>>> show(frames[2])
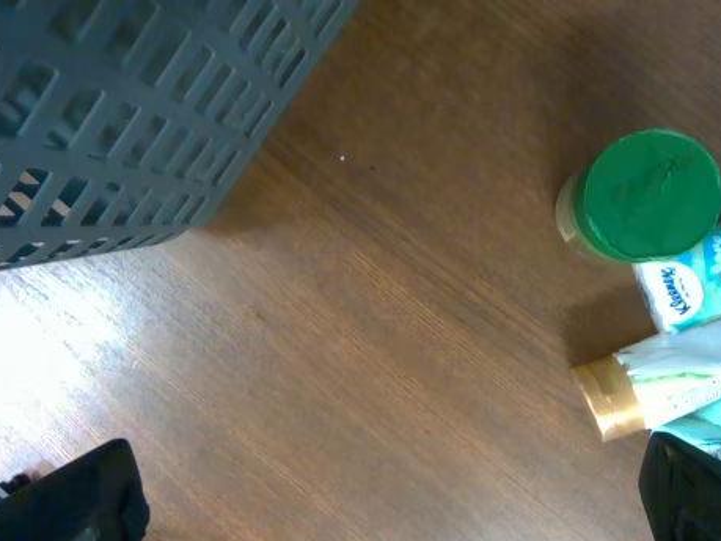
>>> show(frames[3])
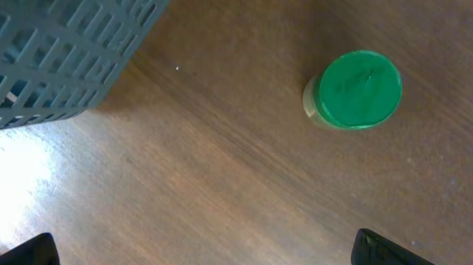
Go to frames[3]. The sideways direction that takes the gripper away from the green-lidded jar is left.
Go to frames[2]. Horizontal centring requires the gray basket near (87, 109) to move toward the right.
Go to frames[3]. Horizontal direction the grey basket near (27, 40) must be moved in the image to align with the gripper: right.
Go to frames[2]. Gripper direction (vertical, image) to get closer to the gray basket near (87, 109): up.
